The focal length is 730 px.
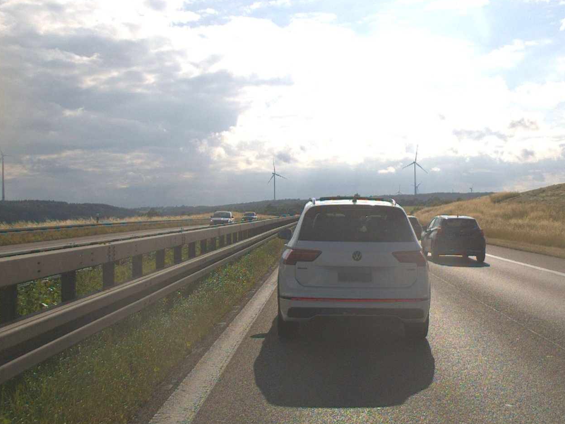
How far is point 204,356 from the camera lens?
7.82 metres

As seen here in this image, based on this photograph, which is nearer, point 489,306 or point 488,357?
point 488,357

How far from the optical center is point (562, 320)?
10215mm

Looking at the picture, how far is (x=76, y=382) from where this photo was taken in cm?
528

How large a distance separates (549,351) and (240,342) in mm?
3463

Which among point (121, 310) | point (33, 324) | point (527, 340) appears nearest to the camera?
point (33, 324)

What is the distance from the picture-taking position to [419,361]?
292 inches

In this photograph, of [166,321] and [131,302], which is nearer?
[131,302]

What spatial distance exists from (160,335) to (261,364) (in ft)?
3.92

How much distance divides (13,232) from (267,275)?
24.9 m

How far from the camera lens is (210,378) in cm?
687

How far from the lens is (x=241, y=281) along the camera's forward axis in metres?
14.4

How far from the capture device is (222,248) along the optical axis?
53.9 ft

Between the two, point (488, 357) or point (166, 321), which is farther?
point (166, 321)

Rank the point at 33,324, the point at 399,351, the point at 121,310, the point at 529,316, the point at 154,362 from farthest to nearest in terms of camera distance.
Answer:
the point at 529,316 > the point at 399,351 > the point at 121,310 > the point at 154,362 > the point at 33,324

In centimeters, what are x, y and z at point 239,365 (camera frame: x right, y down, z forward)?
(-44, 149, 750)

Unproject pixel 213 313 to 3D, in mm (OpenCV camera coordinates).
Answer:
(-965, 1354, 10316)

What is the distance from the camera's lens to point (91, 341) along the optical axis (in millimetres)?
6679

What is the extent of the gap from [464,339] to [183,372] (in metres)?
3.63

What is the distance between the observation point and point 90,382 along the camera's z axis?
17.9 feet

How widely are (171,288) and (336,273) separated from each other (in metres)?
2.88

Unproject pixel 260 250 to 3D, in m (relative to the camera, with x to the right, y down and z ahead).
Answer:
(-0.66, 1.10, 21.78)

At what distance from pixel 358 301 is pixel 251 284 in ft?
24.5
